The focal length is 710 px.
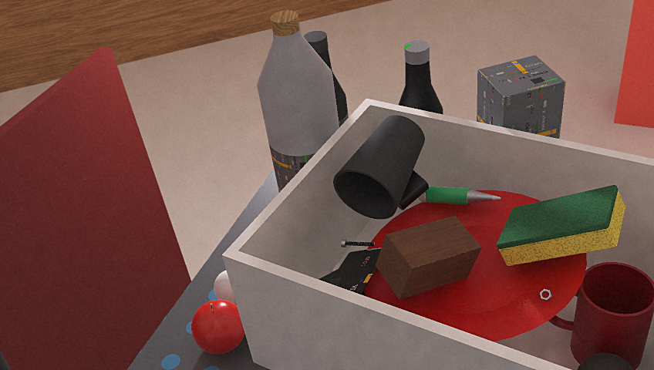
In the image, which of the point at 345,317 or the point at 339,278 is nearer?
the point at 345,317

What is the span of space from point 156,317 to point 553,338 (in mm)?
838

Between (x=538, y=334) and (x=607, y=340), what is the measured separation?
0.095m

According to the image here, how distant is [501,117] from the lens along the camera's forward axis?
798 mm

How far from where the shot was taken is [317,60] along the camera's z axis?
2.594 feet

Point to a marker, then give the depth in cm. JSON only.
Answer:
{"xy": [455, 196], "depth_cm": 79.2}

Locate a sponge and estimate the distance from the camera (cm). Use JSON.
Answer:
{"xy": [563, 227], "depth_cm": 66.8}

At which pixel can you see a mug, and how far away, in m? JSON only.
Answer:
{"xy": [605, 325], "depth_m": 0.683}

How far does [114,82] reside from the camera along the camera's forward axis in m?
1.151

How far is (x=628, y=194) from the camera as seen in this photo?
0.755m

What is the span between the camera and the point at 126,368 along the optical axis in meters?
1.307

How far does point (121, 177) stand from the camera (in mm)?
1206

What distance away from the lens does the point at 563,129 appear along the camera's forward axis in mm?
2577

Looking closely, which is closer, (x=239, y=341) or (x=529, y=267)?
(x=529, y=267)

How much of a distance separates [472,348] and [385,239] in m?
0.151

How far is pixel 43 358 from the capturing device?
1104 mm

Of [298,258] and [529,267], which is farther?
[298,258]

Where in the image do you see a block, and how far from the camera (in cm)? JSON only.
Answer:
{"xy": [427, 257], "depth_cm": 67.3}

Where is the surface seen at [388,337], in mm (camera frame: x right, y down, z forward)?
(54, 135, 628)

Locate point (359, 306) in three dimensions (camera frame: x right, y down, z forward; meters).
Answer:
(0.028, 0.107, 0.623)

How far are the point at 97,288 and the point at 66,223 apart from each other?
0.492ft
